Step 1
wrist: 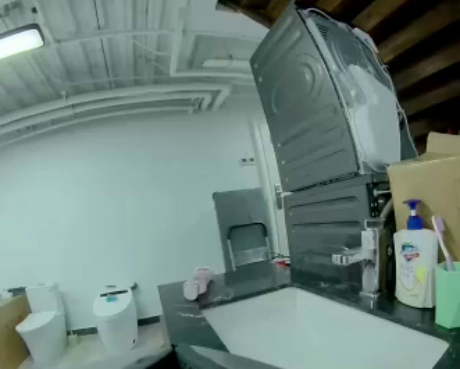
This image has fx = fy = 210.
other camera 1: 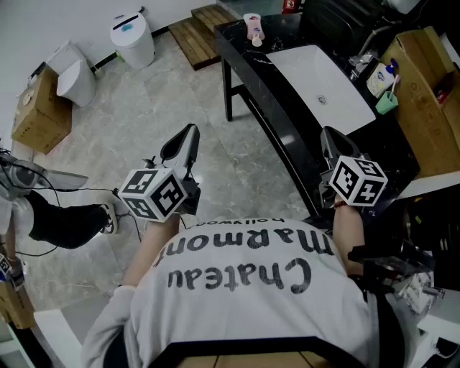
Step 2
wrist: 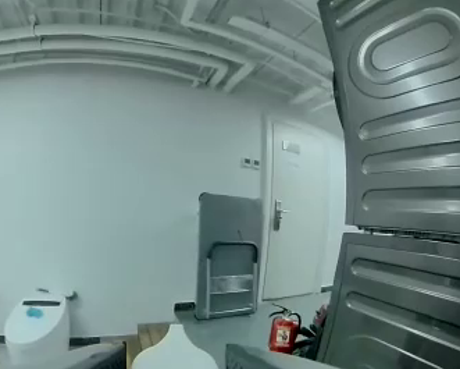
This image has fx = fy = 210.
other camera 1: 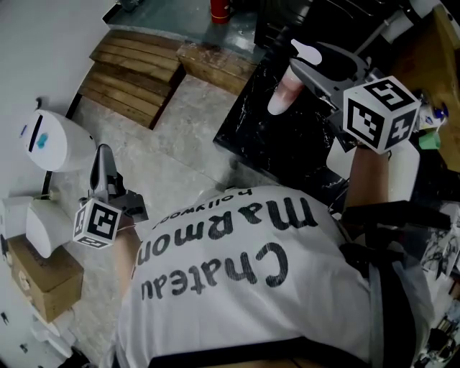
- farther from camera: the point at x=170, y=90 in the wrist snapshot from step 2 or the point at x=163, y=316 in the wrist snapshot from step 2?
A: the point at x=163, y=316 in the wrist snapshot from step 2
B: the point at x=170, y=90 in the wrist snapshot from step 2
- B
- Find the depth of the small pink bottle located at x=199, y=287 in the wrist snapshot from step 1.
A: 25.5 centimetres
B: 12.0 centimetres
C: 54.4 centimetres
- C
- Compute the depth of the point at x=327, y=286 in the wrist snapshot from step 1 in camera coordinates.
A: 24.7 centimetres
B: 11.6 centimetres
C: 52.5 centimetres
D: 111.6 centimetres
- C
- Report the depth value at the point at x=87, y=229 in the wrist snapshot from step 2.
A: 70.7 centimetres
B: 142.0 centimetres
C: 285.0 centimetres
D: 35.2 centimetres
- B
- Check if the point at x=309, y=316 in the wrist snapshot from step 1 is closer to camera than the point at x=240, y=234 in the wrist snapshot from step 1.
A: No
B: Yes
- B
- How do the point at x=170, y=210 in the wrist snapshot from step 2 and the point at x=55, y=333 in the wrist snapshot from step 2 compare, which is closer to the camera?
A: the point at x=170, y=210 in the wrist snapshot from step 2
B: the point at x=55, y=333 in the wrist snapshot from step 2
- B
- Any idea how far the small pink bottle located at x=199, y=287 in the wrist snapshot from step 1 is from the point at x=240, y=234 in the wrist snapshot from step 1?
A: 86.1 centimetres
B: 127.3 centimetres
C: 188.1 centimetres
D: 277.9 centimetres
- C
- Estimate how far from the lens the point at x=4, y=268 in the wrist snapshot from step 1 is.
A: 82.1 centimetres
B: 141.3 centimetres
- B
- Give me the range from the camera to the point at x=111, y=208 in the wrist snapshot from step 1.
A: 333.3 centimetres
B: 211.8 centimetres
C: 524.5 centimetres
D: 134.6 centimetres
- B
